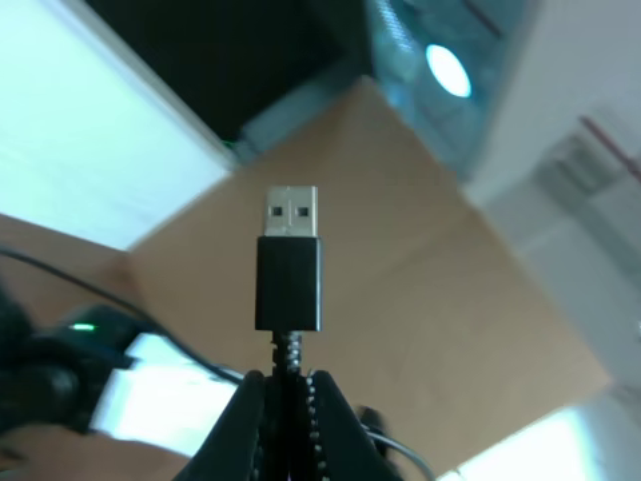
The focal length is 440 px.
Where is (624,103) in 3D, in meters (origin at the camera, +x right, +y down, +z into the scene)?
(1.532, -0.693, 2.296)

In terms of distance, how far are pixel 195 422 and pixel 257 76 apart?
2.948 ft

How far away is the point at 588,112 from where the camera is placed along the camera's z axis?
244.1 centimetres

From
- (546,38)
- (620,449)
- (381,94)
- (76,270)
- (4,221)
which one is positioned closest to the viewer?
(4,221)

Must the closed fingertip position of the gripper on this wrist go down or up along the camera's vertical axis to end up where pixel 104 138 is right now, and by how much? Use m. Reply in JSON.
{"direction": "up", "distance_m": 0.219}

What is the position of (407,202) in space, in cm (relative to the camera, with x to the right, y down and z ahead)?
(19.0, -8.4, 97.4)

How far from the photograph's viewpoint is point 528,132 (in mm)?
2271

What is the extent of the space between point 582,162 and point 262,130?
2.73 m

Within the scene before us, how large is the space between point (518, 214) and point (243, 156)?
9.171 ft

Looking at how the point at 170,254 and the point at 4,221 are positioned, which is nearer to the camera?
the point at 4,221

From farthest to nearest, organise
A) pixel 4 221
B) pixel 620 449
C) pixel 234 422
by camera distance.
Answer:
pixel 620 449 > pixel 4 221 > pixel 234 422

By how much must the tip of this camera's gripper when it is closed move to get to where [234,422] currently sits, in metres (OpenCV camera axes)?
(-0.006, -0.005, -0.026)

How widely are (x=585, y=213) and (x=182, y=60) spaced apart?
3.13m

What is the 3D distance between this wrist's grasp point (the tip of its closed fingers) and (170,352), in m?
0.25

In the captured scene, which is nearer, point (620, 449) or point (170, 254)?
point (170, 254)

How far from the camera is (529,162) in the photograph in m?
2.85

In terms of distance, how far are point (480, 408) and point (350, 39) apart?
856mm

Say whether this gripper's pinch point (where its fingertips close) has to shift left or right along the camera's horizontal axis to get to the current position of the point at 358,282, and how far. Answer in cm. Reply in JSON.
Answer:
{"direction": "right", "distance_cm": 9.0}

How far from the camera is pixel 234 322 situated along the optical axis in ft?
3.32

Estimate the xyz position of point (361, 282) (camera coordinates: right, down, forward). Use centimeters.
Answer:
(8.8, 9.3, 97.2)

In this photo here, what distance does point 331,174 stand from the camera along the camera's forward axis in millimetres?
1025

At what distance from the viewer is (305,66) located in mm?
1079

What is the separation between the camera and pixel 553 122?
90.06 inches

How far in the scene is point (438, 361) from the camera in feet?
3.00

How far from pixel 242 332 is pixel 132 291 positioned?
0.994 ft

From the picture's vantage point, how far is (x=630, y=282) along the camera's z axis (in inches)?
121.80

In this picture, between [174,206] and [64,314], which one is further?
[174,206]
